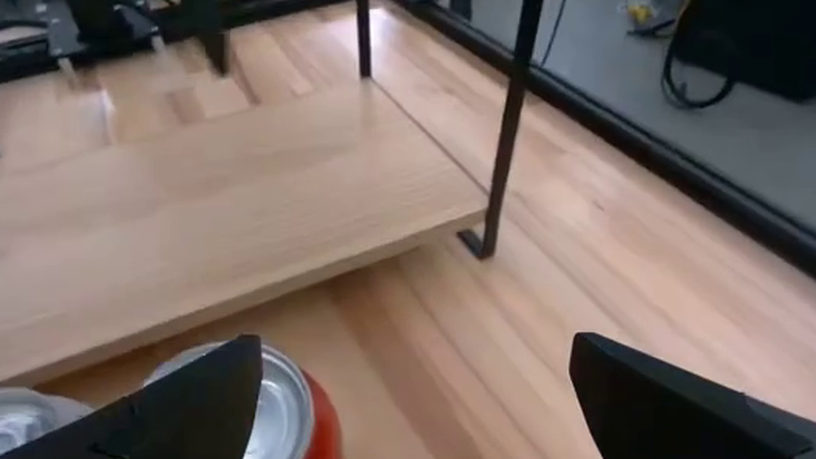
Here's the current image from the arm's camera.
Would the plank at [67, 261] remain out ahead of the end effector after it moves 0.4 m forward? No
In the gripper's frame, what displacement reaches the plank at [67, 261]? It's 7.8 in to the left, 1.9 in down and 7.5 in forward.
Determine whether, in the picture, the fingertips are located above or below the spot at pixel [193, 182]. The fingertips appear below the spot at pixel [193, 182] in the picture.
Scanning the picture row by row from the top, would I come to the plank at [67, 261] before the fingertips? Yes.
